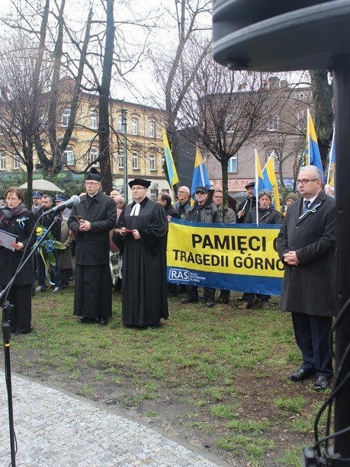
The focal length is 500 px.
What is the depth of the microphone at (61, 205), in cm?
372.5
